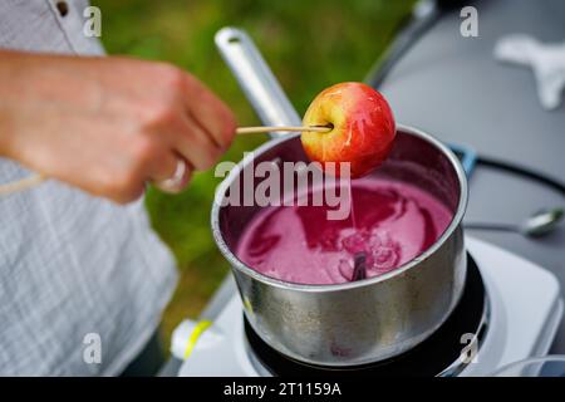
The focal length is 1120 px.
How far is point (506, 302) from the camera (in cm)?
83.1
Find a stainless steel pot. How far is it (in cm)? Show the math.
Pixel: (358, 302)
Edge pixels: (230, 28), (398, 352)
Apparent size = √((398 - 230)² + (352 - 28)²) = 365 px
Physical size ≈ 24.2 cm
Distance from the camera = focal length × physical size / apparent size = 1120 × 24.2 / 365 = 74.3 cm
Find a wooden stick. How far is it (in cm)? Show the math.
Pixel: (281, 130)
Edge pixels: (236, 130), (330, 128)
Apparent size = √((330 - 236)² + (130 - 128)²) = 94 px
Physical size ≈ 6.1 cm
Distance from the camera = focal length × physical size / apparent size = 1120 × 6.1 / 94 = 72.7 cm
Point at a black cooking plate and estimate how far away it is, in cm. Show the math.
Pixel: (404, 362)
Edge pixels: (271, 372), (480, 322)
Apparent size = √((480 - 271)² + (372 - 322)²) = 215 px
Physical size ≈ 14.9 cm
Distance from the camera = focal length × physical size / apparent size = 1120 × 14.9 / 215 = 77.6 cm
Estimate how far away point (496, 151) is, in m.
1.022
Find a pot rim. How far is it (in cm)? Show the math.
Pixel: (344, 285)
Edge pixels: (216, 240), (465, 202)
Apparent size = √((465 - 216)² + (240 - 202)²) = 252 px
Physical size ≈ 16.2 cm
Distance from the camera = focal length × physical size / apparent size = 1120 × 16.2 / 252 = 72.0 cm
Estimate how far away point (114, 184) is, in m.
0.656
